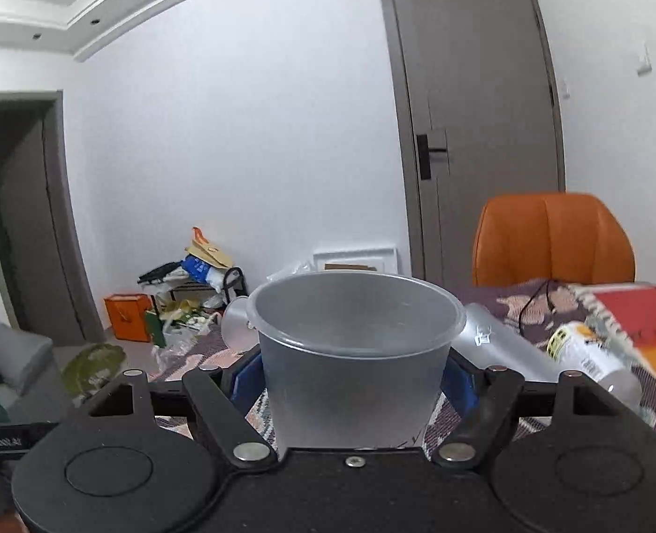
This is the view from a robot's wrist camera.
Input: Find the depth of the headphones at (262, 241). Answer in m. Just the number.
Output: no headphones visible
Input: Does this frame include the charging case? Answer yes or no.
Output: no
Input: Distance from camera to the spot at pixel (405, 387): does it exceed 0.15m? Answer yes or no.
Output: no
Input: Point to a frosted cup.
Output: (354, 356)
